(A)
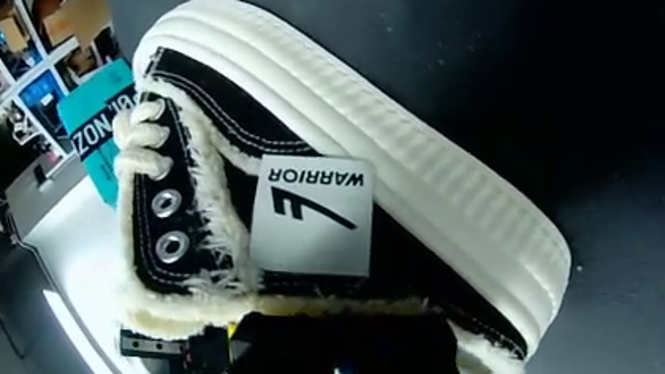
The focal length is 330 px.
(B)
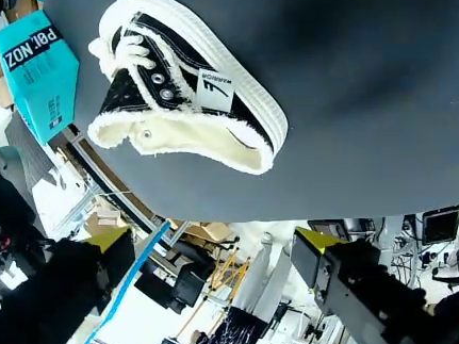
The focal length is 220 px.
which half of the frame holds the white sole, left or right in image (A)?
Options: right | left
right
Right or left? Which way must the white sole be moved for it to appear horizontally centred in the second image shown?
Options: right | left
right
